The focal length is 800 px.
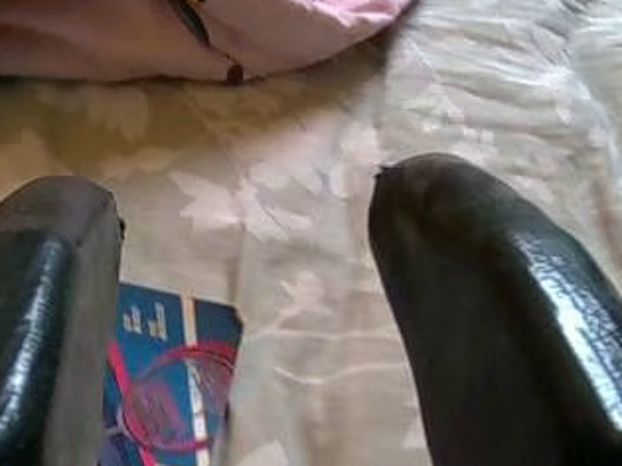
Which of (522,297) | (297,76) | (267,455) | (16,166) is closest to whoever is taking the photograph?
(522,297)

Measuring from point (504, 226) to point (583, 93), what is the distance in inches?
15.80

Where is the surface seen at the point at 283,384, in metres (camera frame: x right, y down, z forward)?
(-0.011, 0.058, 0.298)

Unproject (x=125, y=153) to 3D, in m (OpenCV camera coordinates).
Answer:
(-0.084, -0.036, 0.353)

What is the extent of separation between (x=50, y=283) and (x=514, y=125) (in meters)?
0.380

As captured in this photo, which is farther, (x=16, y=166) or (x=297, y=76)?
(x=297, y=76)

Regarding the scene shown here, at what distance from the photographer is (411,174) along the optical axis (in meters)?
0.092

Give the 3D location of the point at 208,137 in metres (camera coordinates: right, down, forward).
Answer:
(-0.049, -0.044, 0.369)

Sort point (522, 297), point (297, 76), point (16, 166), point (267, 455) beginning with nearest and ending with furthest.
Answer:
point (522, 297), point (267, 455), point (16, 166), point (297, 76)

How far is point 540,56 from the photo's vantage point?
0.462 m

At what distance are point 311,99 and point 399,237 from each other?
0.315m

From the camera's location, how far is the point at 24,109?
35.7 centimetres

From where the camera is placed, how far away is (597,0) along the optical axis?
50.7cm

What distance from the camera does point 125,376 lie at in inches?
10.79

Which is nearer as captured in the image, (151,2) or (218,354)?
(218,354)

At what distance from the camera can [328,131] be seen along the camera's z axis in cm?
39.0

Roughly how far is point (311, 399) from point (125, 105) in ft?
0.550

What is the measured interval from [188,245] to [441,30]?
21.4cm

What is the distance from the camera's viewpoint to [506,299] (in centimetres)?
6.8

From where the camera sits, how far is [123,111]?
368mm

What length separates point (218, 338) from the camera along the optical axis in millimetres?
288

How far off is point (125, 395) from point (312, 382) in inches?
2.88
